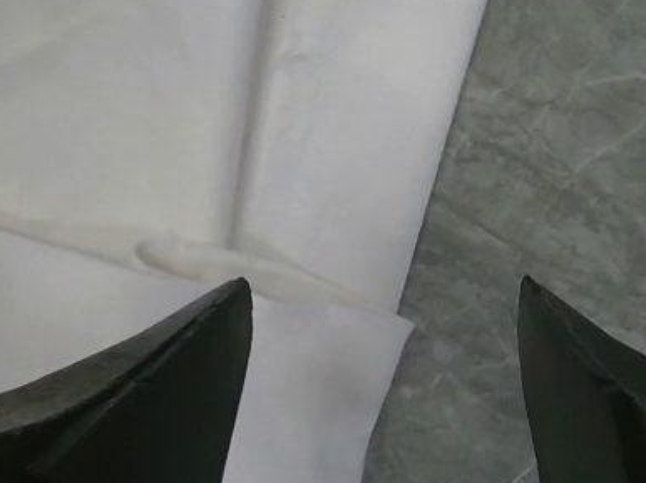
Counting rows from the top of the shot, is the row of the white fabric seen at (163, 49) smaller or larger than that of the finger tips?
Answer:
Smaller.
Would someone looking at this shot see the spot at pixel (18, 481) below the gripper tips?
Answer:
Yes.
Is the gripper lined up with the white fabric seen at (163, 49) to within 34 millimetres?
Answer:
No.
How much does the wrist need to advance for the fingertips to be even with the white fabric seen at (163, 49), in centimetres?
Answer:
About 9.3 centimetres.
